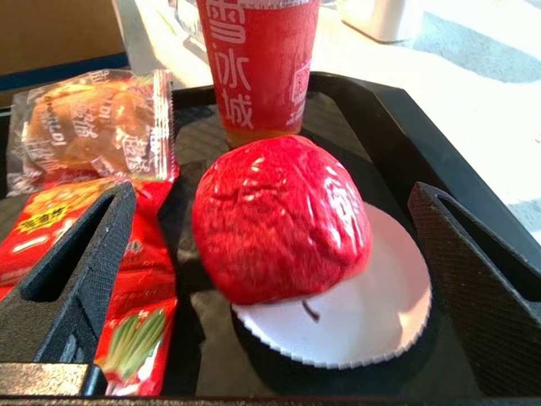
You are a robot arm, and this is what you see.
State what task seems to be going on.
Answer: Handling food items on a tray
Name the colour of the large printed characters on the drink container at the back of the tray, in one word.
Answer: White
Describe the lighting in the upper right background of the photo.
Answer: Bright light falls on the pale surface there, leaving it washed out with some shadows.
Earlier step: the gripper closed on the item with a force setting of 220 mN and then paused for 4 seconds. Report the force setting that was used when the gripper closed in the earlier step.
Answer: The gripper closed with a force setting of 220 mN.
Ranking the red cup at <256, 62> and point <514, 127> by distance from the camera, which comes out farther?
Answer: point <514, 127>
